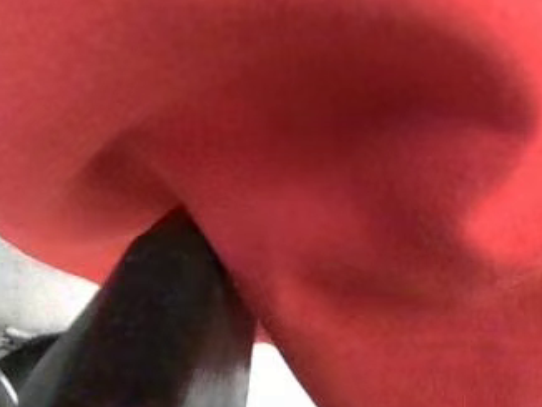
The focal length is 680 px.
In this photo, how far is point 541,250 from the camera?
6.0 cm

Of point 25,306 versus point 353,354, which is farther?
point 25,306

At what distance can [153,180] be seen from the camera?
0.08 meters

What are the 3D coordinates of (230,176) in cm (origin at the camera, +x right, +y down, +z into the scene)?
(-0.4, -0.3, 7.1)

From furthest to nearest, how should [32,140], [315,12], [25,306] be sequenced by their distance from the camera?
[25,306] > [32,140] > [315,12]

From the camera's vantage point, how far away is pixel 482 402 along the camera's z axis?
6.8 cm

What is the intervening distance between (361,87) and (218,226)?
0.89 inches

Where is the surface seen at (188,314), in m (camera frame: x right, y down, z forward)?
(-0.007, 0.010, 0.062)

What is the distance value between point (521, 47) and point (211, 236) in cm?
3.7

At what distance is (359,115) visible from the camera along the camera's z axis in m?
0.06

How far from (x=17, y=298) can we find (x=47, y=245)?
636 mm

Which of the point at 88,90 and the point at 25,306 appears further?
the point at 25,306

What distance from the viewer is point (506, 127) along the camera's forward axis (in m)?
0.05

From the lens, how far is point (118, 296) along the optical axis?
64 millimetres

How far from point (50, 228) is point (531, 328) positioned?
2.48 inches

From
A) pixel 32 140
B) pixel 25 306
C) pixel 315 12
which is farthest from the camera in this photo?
pixel 25 306

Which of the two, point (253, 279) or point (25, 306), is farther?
point (25, 306)

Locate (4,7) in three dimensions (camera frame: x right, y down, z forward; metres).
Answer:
(-0.024, -0.018, 0.064)

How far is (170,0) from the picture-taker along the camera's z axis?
59 millimetres

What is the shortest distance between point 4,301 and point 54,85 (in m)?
0.67

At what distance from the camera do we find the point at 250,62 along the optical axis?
0.06m

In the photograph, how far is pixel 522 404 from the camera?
0.07m

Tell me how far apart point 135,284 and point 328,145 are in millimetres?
22
